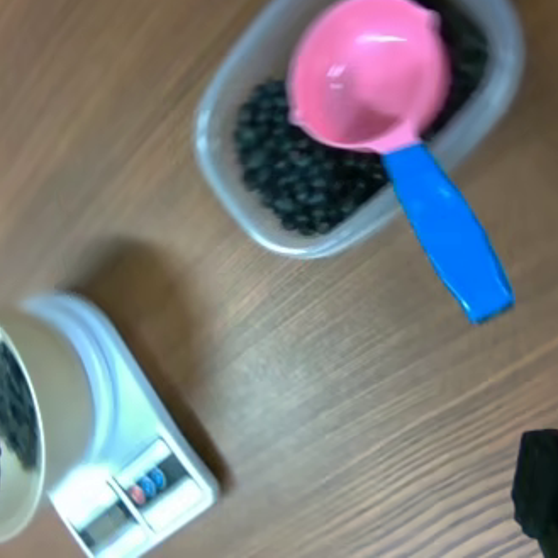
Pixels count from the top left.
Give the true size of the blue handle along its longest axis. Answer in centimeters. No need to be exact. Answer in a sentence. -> It measures roughly 8 centimeters.
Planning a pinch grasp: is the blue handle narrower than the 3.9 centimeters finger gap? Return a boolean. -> True
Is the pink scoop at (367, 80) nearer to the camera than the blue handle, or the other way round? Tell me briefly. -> Closer: the blue handle
